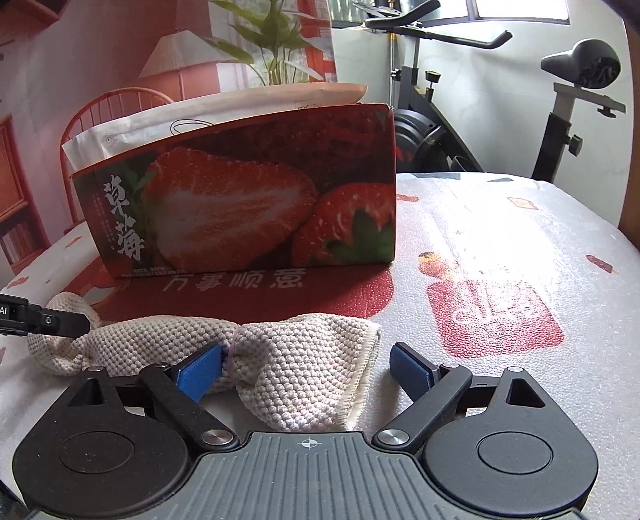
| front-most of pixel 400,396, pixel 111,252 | pixel 400,396 |
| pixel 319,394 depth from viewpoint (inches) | 4.6 |
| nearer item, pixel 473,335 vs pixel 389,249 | pixel 473,335 |
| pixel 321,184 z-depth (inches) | 8.4 |
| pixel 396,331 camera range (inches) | 7.1 |
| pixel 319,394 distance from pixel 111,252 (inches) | 10.8 |
